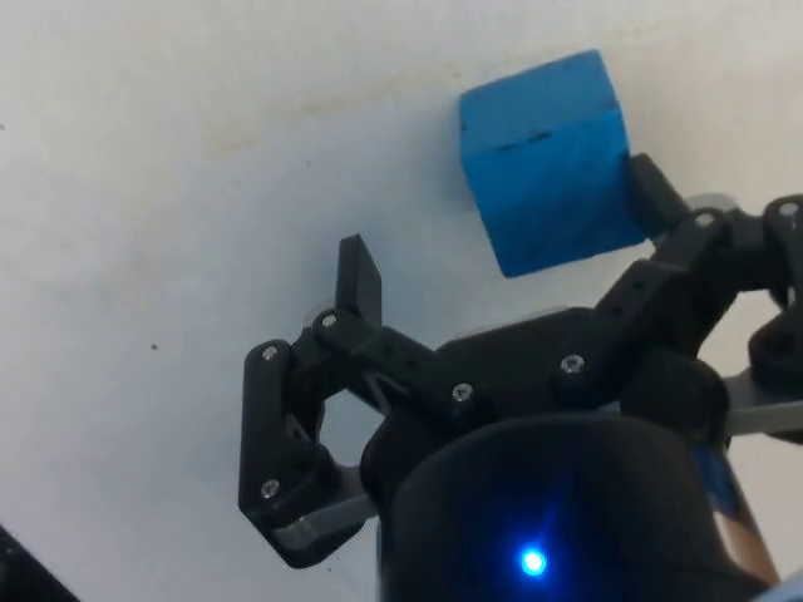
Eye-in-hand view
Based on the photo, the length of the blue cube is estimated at 6.8 cm.
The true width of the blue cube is 4.7 cm.
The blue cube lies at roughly 22.3 cm from the camera.
